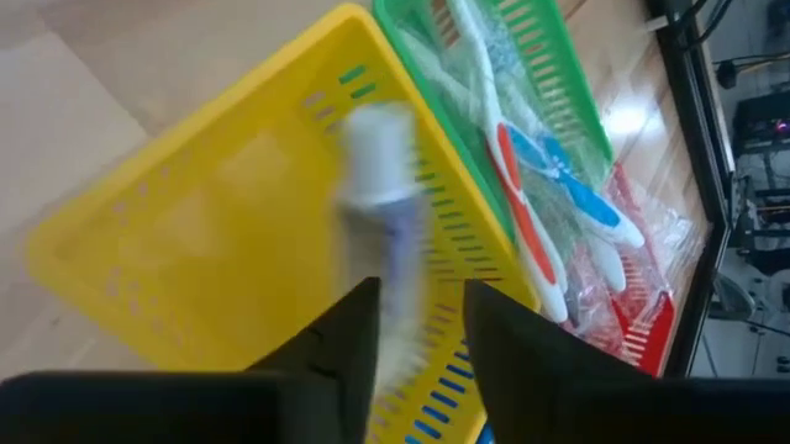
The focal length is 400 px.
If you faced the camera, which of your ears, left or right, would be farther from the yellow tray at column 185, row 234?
Left.

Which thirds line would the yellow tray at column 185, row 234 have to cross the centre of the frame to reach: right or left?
Right.

